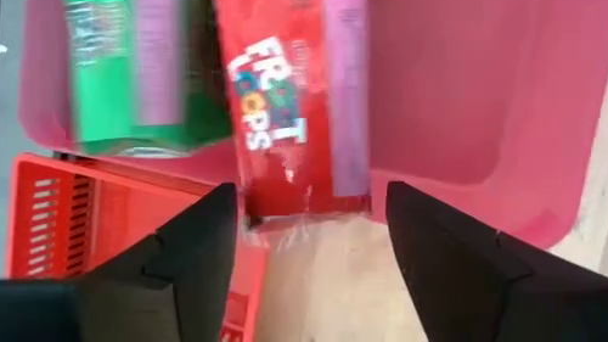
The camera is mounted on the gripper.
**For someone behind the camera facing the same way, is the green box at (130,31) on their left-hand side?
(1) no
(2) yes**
2

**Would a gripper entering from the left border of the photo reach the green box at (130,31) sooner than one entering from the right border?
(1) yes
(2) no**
1

